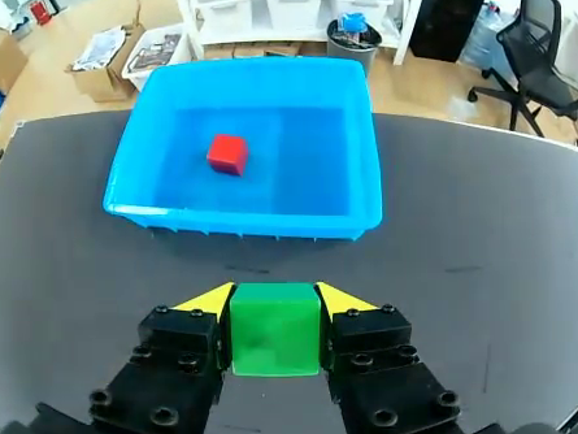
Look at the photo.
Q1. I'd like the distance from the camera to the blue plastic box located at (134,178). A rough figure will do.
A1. 9 in.

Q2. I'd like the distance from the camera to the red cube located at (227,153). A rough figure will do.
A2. 10 in.

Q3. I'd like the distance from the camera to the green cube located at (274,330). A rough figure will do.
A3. 4 in.

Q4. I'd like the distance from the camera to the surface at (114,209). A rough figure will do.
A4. 8 in.

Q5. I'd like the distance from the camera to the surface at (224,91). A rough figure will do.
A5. 11 in.

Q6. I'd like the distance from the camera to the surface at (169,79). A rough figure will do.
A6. 10 in.

